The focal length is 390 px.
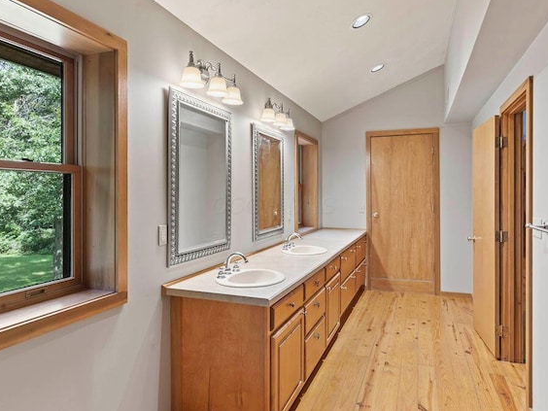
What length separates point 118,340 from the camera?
1713mm

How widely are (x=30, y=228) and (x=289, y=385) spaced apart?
1.50m

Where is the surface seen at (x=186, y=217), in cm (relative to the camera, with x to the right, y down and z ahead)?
(-50, 7, 221)

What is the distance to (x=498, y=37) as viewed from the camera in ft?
6.55

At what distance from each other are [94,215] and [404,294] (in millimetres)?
4037

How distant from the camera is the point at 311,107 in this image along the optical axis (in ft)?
14.3

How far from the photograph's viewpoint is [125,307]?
1.75 m

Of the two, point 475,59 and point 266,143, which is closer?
point 475,59

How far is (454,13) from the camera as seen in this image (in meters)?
3.17

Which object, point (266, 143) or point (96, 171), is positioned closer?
point (96, 171)

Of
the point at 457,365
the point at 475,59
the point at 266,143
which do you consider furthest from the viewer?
the point at 266,143

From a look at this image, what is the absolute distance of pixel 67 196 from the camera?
166 centimetres

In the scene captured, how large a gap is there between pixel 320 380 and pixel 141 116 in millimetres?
2033

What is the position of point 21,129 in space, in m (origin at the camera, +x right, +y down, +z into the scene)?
(-0.95, -0.29, 1.46)

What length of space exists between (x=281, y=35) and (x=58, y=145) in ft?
5.34

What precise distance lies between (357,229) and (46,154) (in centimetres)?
401

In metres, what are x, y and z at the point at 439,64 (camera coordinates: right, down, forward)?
(1.93, -1.64, 4.52)

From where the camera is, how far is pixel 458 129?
462cm

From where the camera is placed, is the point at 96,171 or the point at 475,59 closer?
the point at 96,171

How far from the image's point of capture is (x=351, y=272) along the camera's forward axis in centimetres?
395

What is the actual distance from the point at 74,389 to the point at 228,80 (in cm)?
198

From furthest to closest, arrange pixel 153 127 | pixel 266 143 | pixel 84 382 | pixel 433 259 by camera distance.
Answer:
pixel 433 259
pixel 266 143
pixel 153 127
pixel 84 382

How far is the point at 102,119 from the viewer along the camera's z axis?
168cm
